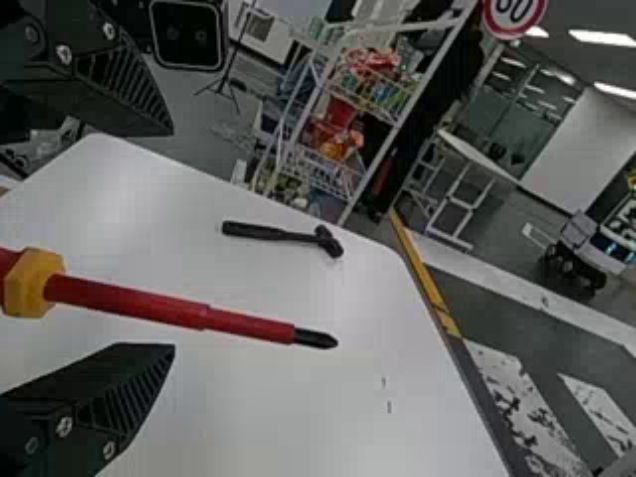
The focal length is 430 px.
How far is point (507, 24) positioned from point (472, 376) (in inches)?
89.53

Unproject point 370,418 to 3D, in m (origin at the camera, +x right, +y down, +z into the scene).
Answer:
(0.054, 0.186, 0.444)

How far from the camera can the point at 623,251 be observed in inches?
177.30

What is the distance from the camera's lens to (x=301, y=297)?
0.576 meters

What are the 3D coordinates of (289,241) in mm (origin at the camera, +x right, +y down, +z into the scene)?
(-46, 5, 693)

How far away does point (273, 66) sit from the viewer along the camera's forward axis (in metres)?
5.557

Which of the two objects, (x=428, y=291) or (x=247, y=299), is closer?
(x=247, y=299)

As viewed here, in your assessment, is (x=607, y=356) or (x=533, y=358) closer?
(x=533, y=358)

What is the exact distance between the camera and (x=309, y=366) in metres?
0.469

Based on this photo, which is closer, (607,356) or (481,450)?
(481,450)

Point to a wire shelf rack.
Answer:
(334, 128)

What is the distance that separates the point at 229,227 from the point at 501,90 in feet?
22.754

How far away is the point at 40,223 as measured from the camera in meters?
0.463

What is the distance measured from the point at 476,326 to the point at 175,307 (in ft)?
8.749

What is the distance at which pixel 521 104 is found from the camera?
21.551 feet

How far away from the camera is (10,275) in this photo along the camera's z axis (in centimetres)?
14.2

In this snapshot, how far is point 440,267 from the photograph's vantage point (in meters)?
3.165

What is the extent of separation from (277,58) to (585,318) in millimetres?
4506
